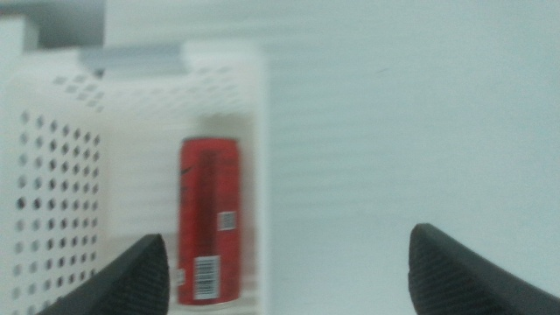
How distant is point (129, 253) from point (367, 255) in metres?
0.32

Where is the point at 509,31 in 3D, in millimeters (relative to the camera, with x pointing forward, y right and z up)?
(422, 244, 134)

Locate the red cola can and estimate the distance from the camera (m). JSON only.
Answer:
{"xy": [211, 231], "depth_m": 0.307}

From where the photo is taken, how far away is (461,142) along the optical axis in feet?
1.32

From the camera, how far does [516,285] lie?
3.22 inches

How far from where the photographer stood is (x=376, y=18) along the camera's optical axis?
436mm

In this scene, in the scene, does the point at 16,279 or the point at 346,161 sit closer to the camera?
the point at 16,279

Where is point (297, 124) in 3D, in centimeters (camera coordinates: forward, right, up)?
(41.9, 1.8, 3.4)

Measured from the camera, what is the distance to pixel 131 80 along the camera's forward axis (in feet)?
0.98

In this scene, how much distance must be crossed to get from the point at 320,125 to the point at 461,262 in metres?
0.33

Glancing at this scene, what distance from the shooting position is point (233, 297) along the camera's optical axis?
1.017 ft

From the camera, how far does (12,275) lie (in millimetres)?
277

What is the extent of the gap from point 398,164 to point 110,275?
13.82 inches

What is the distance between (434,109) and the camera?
1.351ft

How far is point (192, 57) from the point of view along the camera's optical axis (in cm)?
26.8

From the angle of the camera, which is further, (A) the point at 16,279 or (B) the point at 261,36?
(B) the point at 261,36

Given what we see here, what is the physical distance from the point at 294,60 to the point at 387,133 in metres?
0.13

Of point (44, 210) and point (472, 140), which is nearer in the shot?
point (44, 210)
